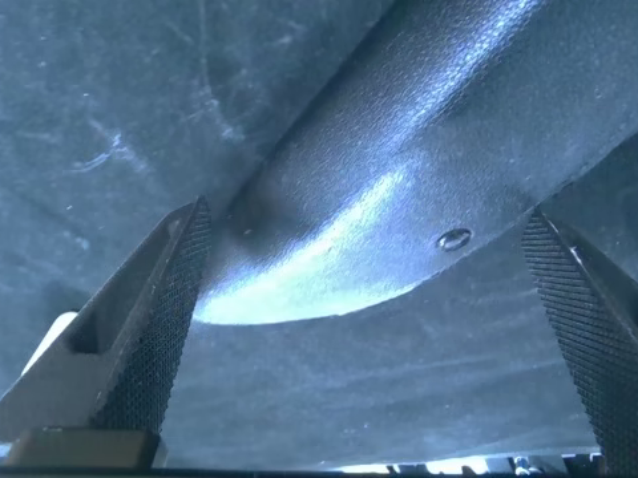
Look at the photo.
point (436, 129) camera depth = 3.7 inches
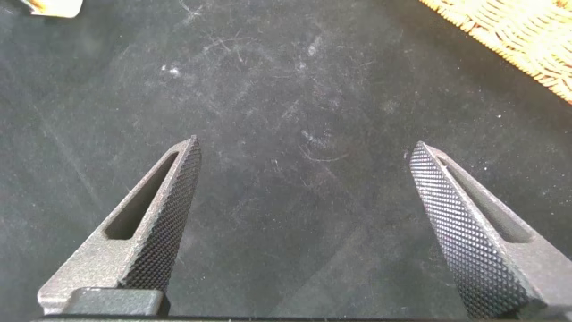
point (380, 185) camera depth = 8.6 inches
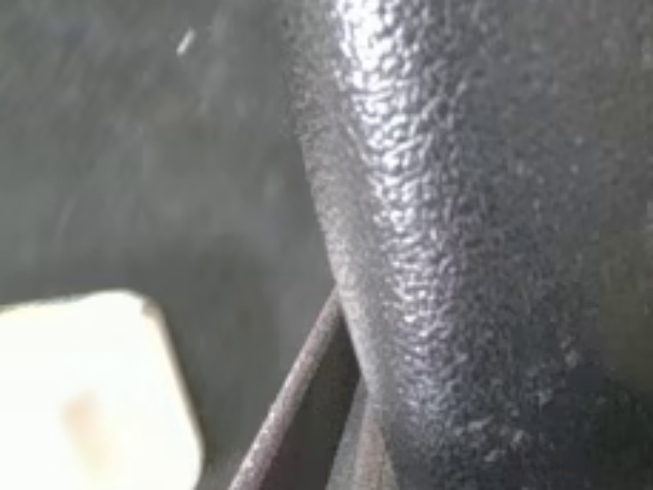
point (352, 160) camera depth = 2.6 inches
